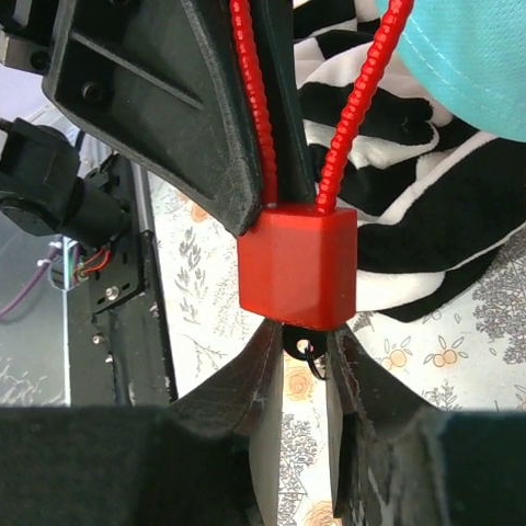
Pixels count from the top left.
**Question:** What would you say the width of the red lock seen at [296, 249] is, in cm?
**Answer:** Roughly 3.2cm.

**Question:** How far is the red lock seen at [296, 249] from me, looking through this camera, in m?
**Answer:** Looks like 0.122m.

